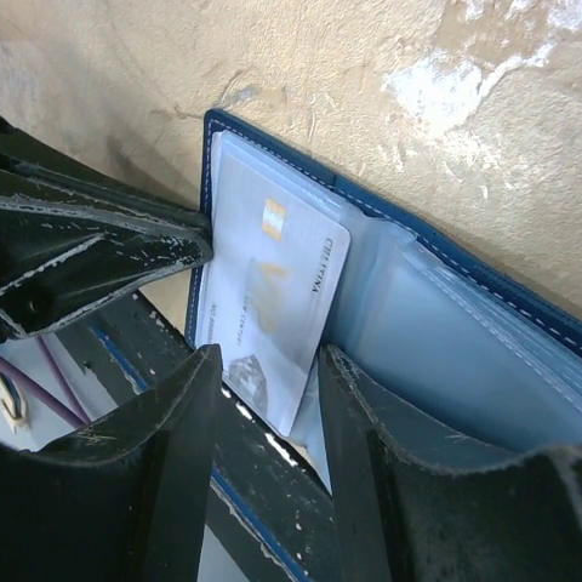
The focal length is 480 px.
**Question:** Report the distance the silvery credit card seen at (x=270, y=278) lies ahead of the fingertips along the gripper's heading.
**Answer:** 1.9 cm

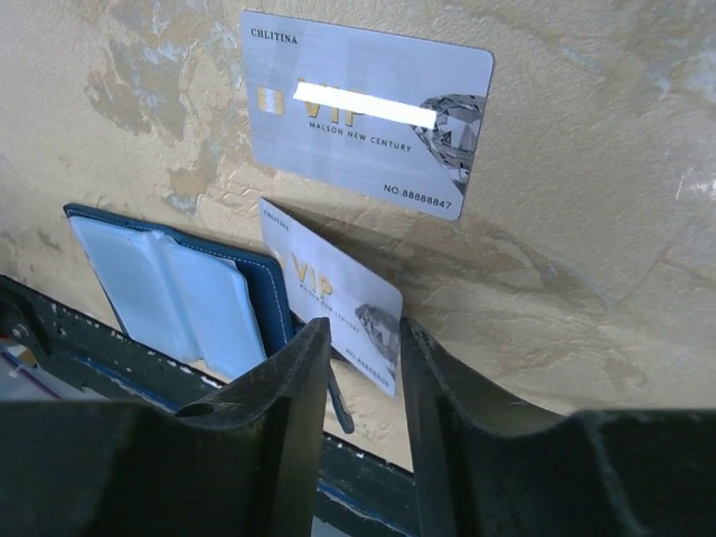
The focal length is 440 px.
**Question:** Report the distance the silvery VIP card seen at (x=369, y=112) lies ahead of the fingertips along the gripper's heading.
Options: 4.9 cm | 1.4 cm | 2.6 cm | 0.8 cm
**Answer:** 4.9 cm

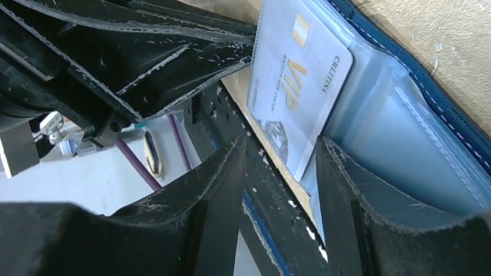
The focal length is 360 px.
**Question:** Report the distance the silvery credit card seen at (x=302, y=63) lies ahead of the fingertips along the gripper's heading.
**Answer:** 1.9 cm

